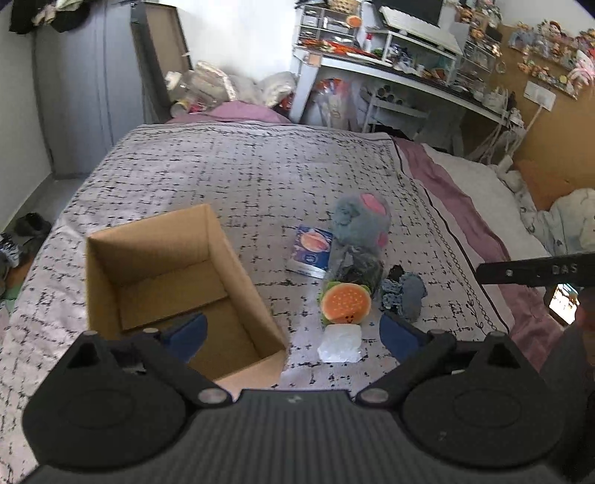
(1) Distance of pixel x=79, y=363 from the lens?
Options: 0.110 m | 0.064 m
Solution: 0.064 m
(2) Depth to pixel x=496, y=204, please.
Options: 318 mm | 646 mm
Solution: 646 mm
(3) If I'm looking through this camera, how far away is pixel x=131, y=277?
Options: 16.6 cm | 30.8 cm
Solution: 30.8 cm
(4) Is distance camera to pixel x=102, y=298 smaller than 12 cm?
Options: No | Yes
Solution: No
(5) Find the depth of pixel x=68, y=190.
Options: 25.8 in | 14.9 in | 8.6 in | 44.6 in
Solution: 44.6 in
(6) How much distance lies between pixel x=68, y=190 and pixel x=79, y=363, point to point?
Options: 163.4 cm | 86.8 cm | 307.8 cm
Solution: 163.4 cm
